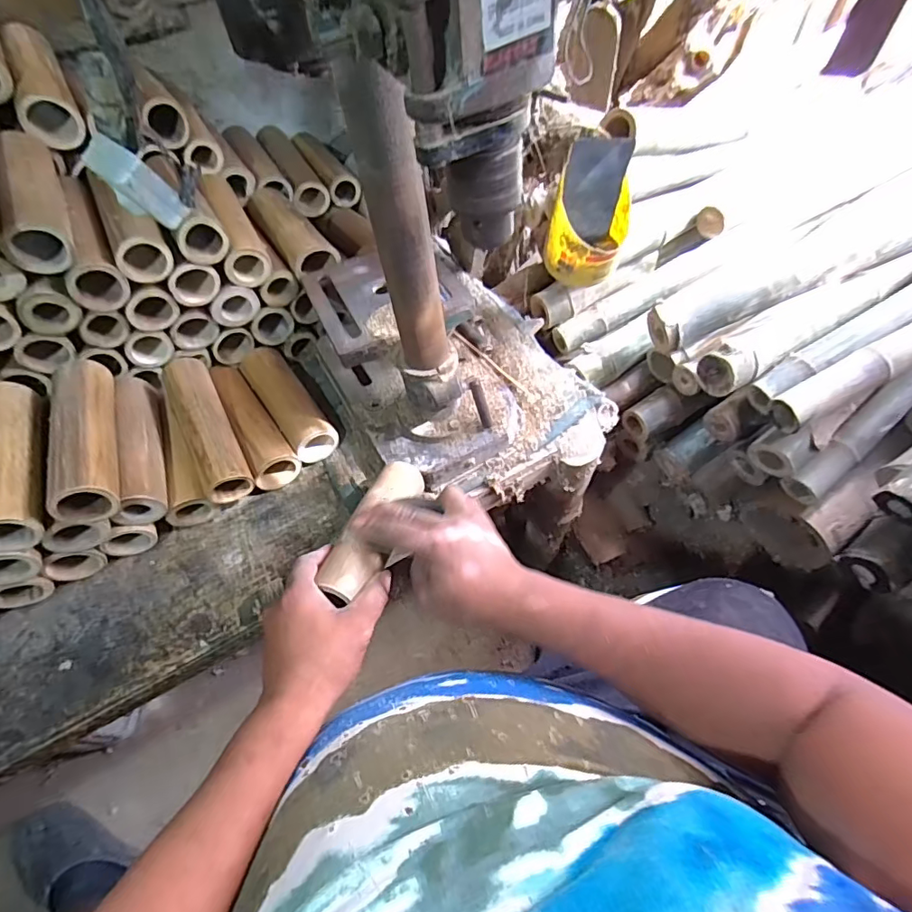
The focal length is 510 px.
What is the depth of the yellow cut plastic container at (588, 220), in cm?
58.8
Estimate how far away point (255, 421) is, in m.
0.610
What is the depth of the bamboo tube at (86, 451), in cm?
51.7
